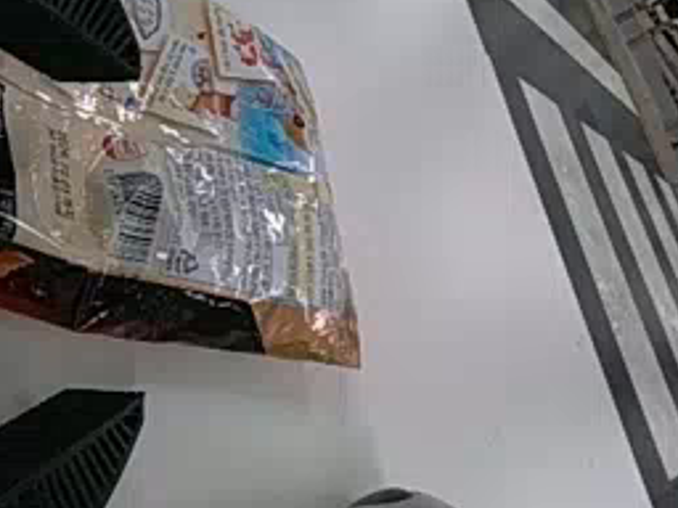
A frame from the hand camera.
The estimated depth of the surface at (512, 51) from the camera is 344.0 cm.
Of the surface at (459, 212) and the surface at (398, 403), the one sitting further away is the surface at (459, 212).
The distance between the lens and the surface at (568, 358) is 46.3 cm.
The depth of the surface at (440, 22) is 55.1 cm.
The surface at (578, 480) lies at roughly 39.8 cm from the camera.
